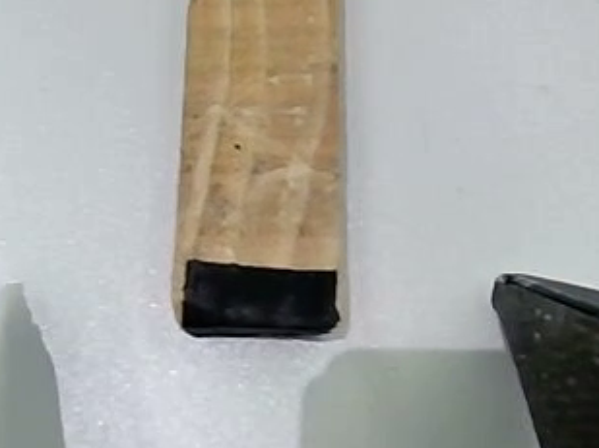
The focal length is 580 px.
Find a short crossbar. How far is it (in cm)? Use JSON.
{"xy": [258, 57], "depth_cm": 11.1}
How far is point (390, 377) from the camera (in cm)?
10.5
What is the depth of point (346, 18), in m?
0.125
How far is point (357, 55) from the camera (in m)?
0.123
